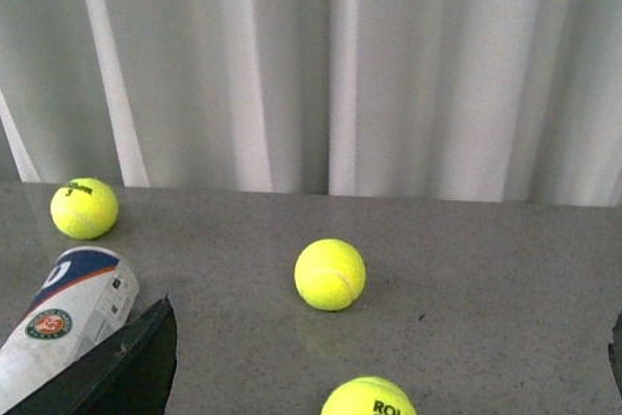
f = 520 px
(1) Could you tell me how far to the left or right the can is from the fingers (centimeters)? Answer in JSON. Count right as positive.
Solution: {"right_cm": -21.1}
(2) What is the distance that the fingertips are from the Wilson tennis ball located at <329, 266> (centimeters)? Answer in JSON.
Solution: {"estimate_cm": 38.5}
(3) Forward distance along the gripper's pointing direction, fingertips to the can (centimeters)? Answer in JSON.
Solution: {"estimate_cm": 24.1}
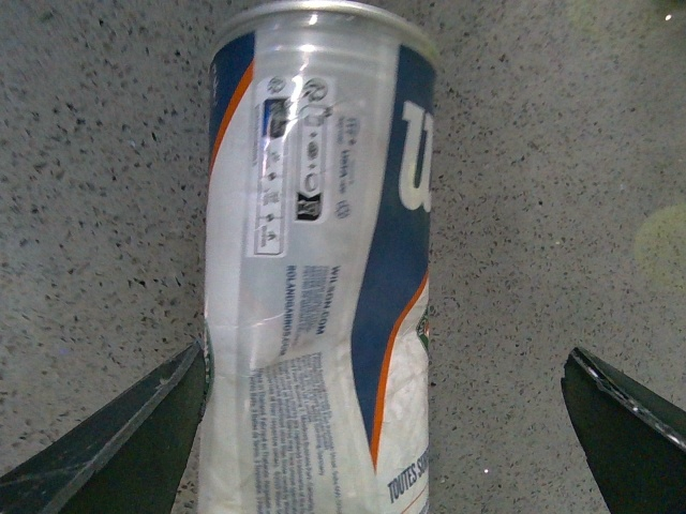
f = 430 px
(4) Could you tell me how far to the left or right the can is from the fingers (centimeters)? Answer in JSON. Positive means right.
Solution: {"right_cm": -1.4}
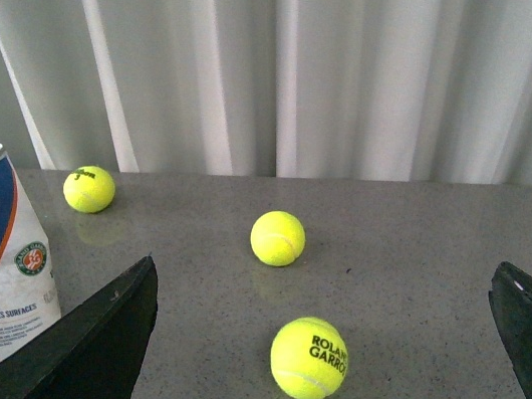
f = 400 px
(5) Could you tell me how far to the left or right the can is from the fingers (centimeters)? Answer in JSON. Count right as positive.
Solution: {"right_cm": -23.2}
